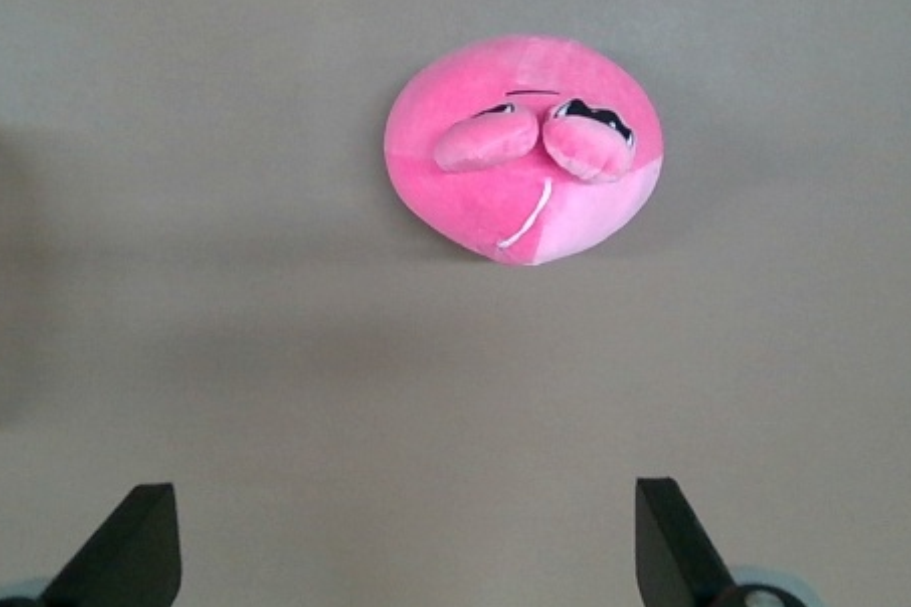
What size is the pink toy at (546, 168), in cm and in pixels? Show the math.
Physical size: about 16.0 cm
Endpoints: (439, 61), (610, 232)
Size in the image = sqrt((610 - 439)^2 + (232 - 61)^2) = 242 px
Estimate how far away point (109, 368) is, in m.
0.647
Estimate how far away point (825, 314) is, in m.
0.627
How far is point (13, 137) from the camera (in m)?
0.624
